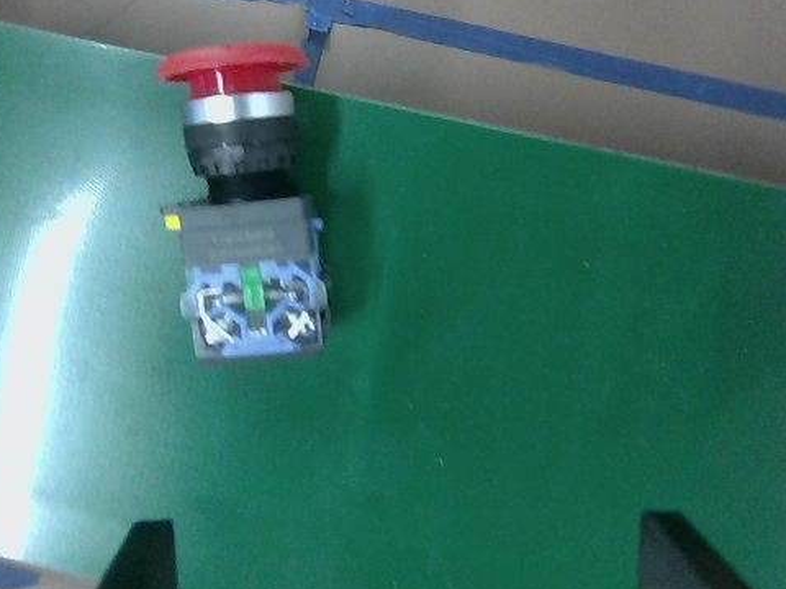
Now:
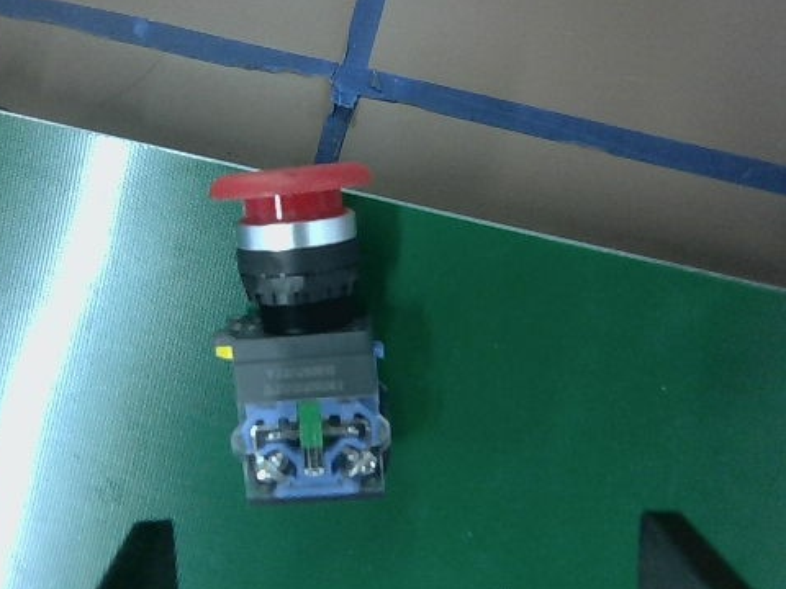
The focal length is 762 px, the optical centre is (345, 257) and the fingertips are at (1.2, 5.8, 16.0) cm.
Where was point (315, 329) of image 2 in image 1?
[255, 198]
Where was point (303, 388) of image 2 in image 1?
[245, 252]
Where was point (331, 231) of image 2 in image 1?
[269, 105]
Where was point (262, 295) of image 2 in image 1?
[206, 166]
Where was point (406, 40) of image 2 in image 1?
out of view
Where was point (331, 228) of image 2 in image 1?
[269, 102]
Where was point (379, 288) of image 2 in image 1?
[320, 174]
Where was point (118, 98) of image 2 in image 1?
[105, 27]
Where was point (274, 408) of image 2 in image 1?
[219, 272]
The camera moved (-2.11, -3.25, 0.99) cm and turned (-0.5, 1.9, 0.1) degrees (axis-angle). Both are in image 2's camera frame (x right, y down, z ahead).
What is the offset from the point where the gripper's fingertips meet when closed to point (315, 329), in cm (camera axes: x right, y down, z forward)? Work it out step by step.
Match in image 1: (255, 198)
Lens distortion: small
Without the rotation = (255, 198) rotated by (0.5, -1.9, -0.1) degrees = (229, 191)
Parallax in y = 191 − 329 = -138 px
Pixels from centre = 191 − 257 = -66 px
Depth = (focal length × move down − pixels from centre × move ahead) ÷ parallax = (762 × (-3.25) − (-66) × 0.99) ÷ (-138) = (-2476.5 − (-65.34)) ÷ (-138) = -2411.16 ÷ (-138) = 17.5 cm
Right of the camera = (x − centre x) × depth ÷ focal length = (315 − 345) × 17.5 ÷ 762 = -0.7 cm
Down from the camera = (y − centre y) × depth ÷ focal length = (329 − 257) × 17.5 ÷ 762 = 1.7 cm
From the fingertips = (right, down, depth) − fingertips = (-0.7, 1.7, 17.5) − (1.2, 5.8, 16.0) = (-1.9, -4.1, 1.5) cm
Would the fingertips close on that exact spot? no
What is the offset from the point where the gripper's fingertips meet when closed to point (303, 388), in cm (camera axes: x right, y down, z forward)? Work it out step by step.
Match in image 1: (245, 252)
Lens distortion: small
Without the rotation = (245, 252) rotated by (0.5, -1.9, -0.1) degrees = (219, 246)
Parallax in y = 246 − 388 = -142 px
Pixels from centre = 246 − 257 = -11 px
Depth = (focal length × move down − pixels from centre × move ahead) ÷ parallax = (762 × (-3.25) − (-11) × 0.99) ÷ (-142) = (-2476.5 − (-10.89)) ÷ (-142) = -2465.61 ÷ (-142) = 17.4 cm
Right of the camera = (x − centre x) × depth ÷ focal length = (303 − 345) × 17.4 ÷ 762 = -1.0 cm
Down from the camera = (y − centre y) × depth ÷ focal length = (388 − 257) × 17.4 ÷ 762 = 3.0 cm
From the fingertips = (right, down, depth) − fingertips = (-1.0, 3.0, 17.4) − (1.2, 5.8, 16.0) = (-2.2, -2.8, 1.4) cm
Would the fingertips close on that exact spot? no
